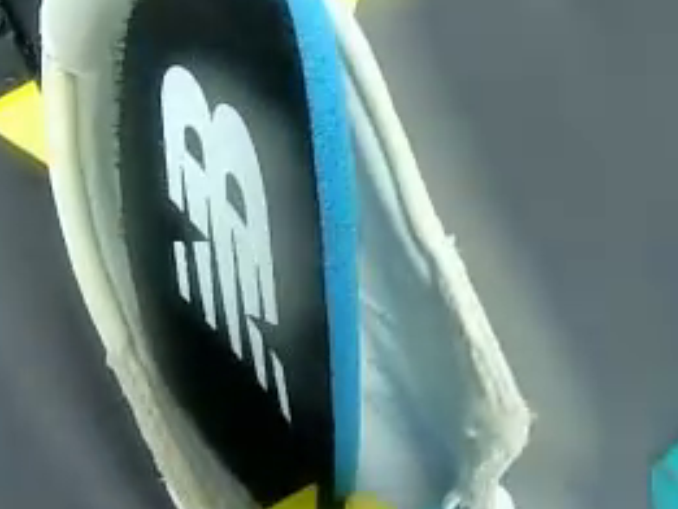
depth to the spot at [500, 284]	9 inches
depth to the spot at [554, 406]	9 inches
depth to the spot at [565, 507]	10 inches
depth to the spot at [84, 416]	7 inches
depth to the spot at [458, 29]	8 inches
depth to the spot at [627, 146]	9 inches
